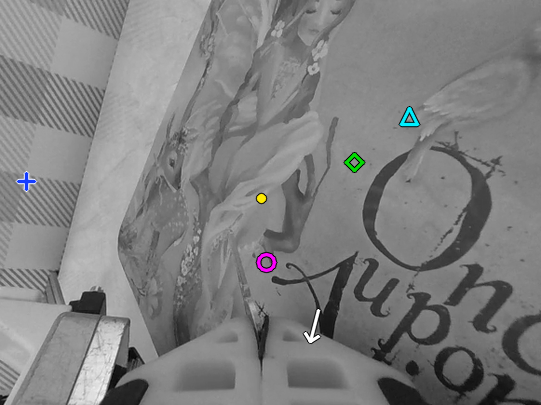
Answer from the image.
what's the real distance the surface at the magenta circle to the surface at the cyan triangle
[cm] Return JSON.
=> {"estimate_cm": 5.7}
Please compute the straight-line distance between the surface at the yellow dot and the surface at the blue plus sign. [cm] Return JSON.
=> {"estimate_cm": 62.7}
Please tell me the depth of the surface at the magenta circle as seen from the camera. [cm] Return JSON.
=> {"estimate_cm": 11.1}
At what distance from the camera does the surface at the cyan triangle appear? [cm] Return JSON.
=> {"estimate_cm": 8.3}
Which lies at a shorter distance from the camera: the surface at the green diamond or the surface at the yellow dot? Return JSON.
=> {"estimate": "surface at the green diamond"}
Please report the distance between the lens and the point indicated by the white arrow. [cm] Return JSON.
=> {"estimate_cm": 7.8}
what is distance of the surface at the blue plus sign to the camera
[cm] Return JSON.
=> {"estimate_cm": 59.3}
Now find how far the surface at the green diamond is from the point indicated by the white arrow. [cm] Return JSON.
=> {"estimate_cm": 4.4}
